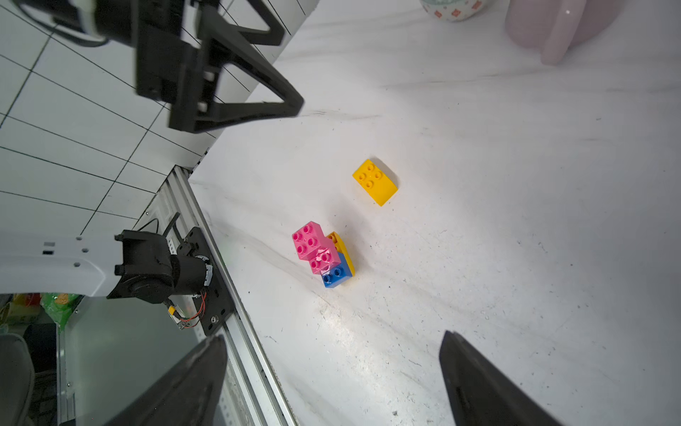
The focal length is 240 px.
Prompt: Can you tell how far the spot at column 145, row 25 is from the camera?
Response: Roughly 0.132 m

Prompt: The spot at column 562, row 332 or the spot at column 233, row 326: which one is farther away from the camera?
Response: The spot at column 233, row 326

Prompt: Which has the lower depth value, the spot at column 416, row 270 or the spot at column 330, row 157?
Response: The spot at column 416, row 270

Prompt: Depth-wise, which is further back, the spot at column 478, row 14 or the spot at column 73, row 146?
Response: The spot at column 73, row 146

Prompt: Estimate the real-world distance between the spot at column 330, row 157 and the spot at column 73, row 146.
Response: Roughly 0.497 m

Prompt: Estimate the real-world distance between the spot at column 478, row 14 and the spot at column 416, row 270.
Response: Roughly 0.338 m

